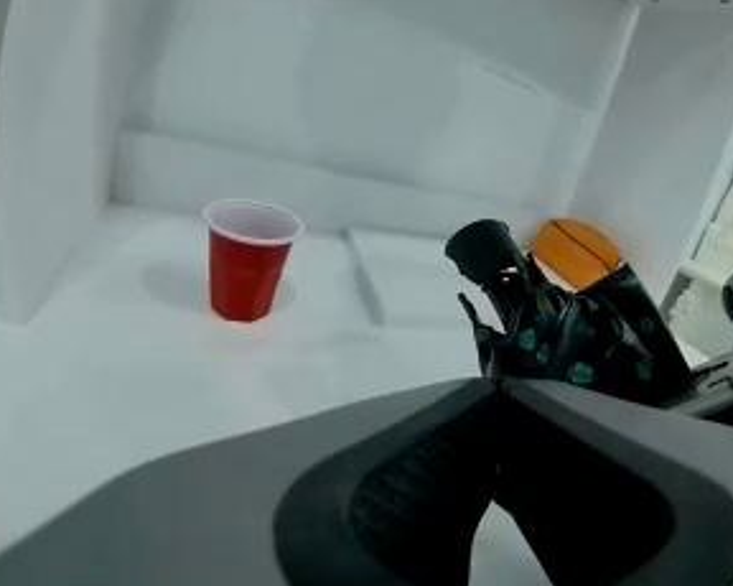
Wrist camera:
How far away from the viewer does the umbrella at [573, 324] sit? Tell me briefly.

Maybe 12.3 centimetres.

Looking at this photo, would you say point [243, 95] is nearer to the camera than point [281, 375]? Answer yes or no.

No.

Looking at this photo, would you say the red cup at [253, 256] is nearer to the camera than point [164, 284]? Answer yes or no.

Yes.

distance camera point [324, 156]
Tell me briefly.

Depth: 49.0 centimetres.

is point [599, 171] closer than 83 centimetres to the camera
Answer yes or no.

Yes.

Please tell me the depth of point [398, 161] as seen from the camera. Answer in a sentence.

It's 51.8 centimetres away.

